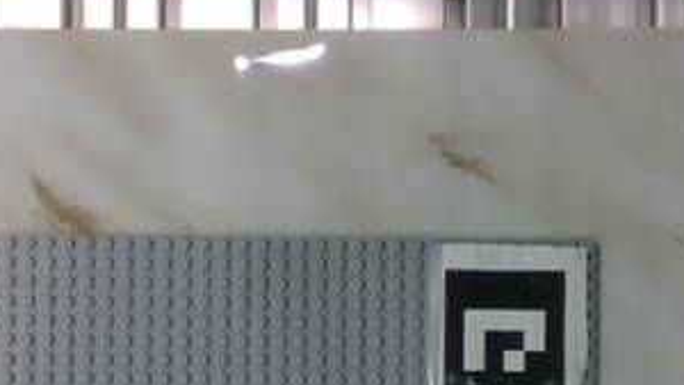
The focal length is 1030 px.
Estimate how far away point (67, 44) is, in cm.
43.3
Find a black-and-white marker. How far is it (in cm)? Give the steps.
Position in the image: (511, 288)
Edge pixels: (433, 328), (585, 332)
Size in pixels = √((585 - 433)² + (332 - 328)²) = 152 px
True size ≈ 6.3 cm
Depth = focal length × true size / size in pixels = 1030 × 6.3 / 152 = 42.7 cm
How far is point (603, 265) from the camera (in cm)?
43.2
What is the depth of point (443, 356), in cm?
42.8
